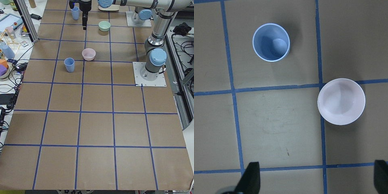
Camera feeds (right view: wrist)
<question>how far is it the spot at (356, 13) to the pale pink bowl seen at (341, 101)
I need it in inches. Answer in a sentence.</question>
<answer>From the spot at (356, 13) to the pale pink bowl seen at (341, 101) it is 8.8 inches.</answer>
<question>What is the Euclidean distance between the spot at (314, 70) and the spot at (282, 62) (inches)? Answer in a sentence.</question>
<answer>The spot at (314, 70) and the spot at (282, 62) are 3.4 inches apart.</answer>
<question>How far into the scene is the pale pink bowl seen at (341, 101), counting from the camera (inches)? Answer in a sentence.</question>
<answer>In this image, the depth of the pale pink bowl seen at (341, 101) is roughly 18.7 inches.</answer>
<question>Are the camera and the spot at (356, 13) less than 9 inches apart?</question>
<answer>no</answer>
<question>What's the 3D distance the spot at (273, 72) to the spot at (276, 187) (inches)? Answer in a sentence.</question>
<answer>Measured point to point, the spot at (273, 72) and the spot at (276, 187) are 12.5 inches apart.</answer>
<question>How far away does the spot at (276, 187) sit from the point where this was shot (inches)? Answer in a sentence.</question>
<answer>In camera coordinates, the spot at (276, 187) has a depth of 20.6 inches.</answer>
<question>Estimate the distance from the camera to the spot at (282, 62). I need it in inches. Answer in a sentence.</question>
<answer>The camera sees the spot at (282, 62) at a depth of 19.3 inches.</answer>
